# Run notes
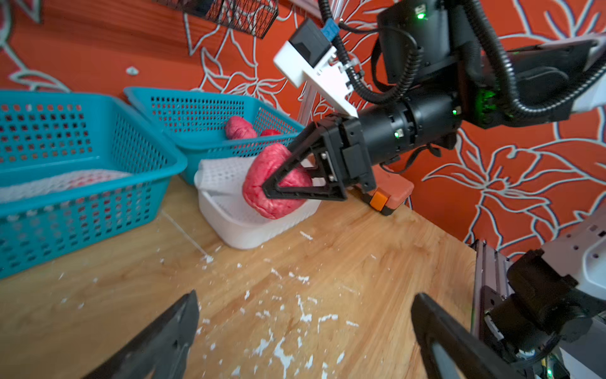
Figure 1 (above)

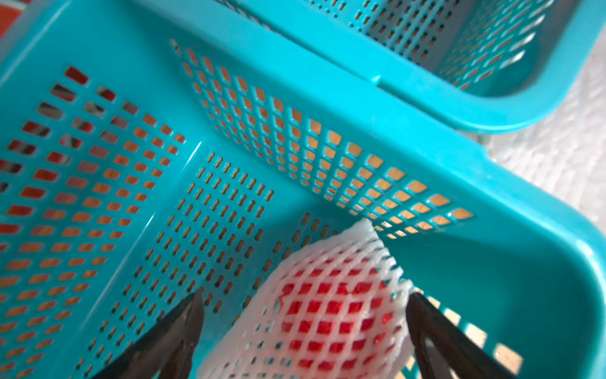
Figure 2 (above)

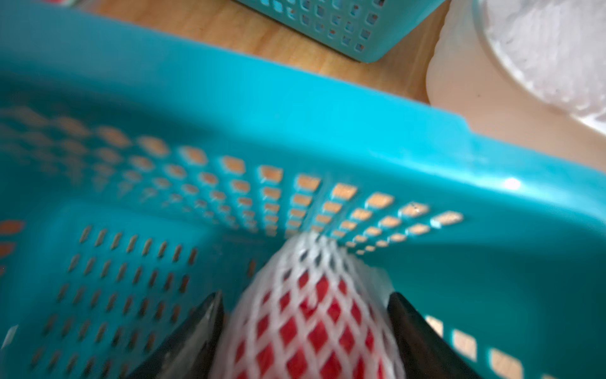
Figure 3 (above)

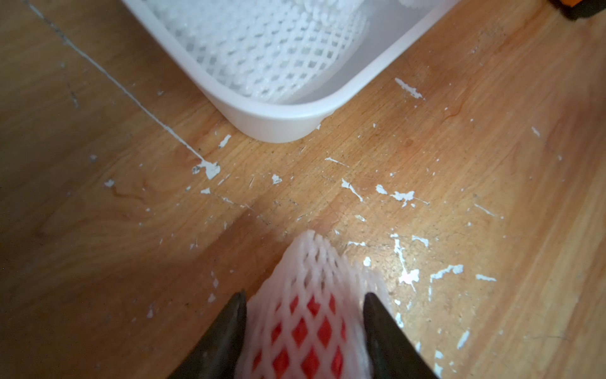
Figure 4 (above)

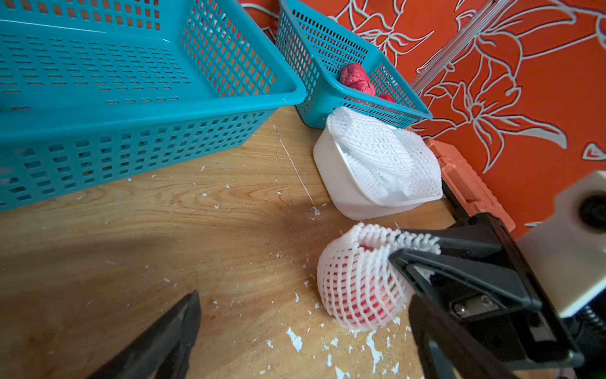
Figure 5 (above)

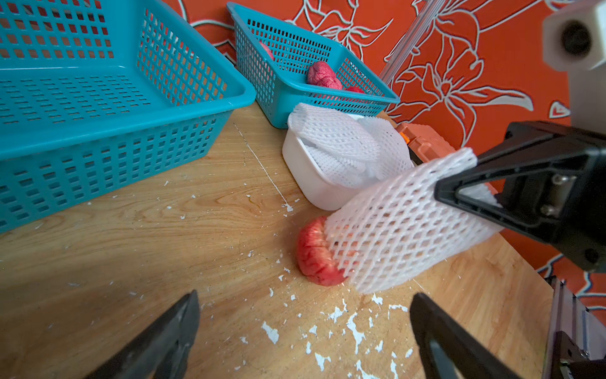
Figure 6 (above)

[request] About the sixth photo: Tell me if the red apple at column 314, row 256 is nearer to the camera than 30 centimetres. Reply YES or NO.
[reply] YES.
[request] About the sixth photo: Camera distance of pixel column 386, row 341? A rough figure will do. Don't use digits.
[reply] Twenty-four centimetres.
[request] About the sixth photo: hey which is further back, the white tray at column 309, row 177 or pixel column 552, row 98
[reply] Pixel column 552, row 98.
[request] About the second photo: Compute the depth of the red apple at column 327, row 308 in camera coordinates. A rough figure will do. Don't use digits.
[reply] Eleven centimetres.
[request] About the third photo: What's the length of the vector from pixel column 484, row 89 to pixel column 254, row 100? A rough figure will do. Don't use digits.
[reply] Fifteen centimetres.
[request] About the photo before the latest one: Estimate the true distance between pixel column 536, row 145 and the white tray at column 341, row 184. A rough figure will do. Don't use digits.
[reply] Sixty-three centimetres.
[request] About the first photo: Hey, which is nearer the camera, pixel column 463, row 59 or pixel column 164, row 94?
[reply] Pixel column 463, row 59.
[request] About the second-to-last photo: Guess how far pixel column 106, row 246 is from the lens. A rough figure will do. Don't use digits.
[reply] Sixteen centimetres.
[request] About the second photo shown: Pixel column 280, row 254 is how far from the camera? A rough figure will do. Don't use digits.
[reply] Seventeen centimetres.
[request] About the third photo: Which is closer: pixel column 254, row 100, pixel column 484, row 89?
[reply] Pixel column 254, row 100.
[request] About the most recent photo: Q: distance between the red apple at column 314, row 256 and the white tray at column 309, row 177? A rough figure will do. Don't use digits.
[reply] Eleven centimetres.
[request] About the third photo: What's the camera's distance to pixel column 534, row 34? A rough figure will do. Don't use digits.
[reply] Ten centimetres.
